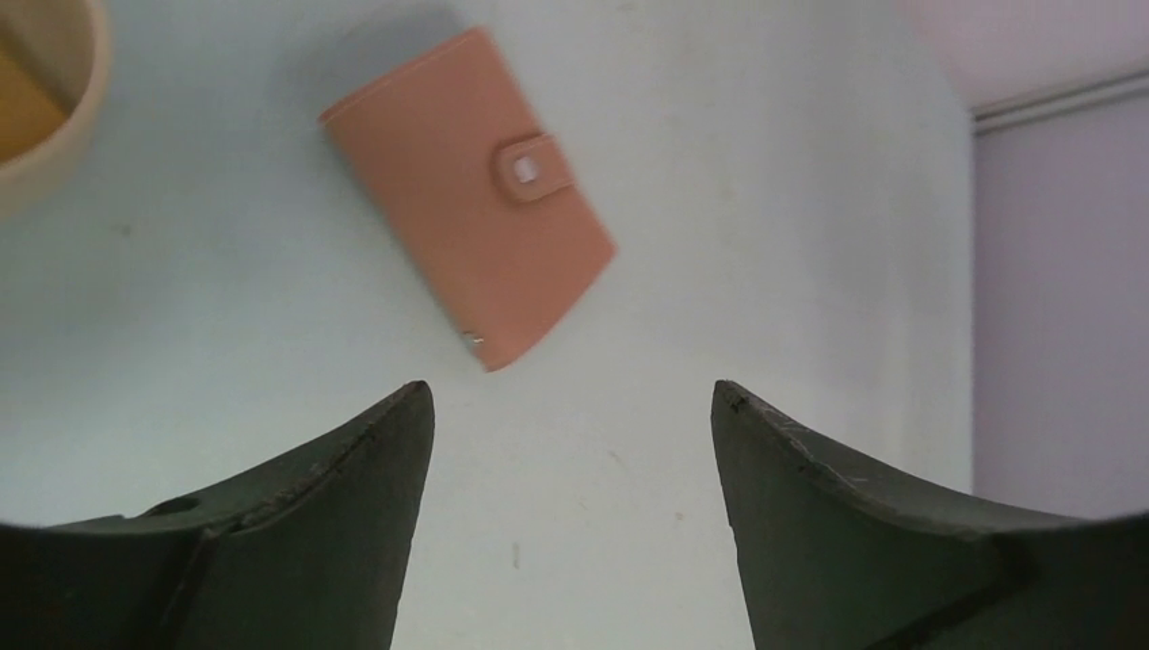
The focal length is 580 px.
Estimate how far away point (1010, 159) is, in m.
0.722
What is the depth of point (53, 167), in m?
0.133
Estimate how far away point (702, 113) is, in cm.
33.5
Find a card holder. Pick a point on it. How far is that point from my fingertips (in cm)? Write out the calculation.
Where the fingertips would meet: pixel (571, 396), depth ~ 14.9 cm
Card holder: pixel (465, 175), depth ~ 20.3 cm
Forward = object depth - fingertip depth = 20.3 - 14.9 = 5.4 cm
Right of the fingertips ~ -3.8 cm
Down from the fingertips ~ -7.1 cm
Distance = sqrt(forward**2 + right**2 + down**2) = sqrt(5.4**2 + (-3.8)**2 + (-7.1)**2) = 9.7 cm
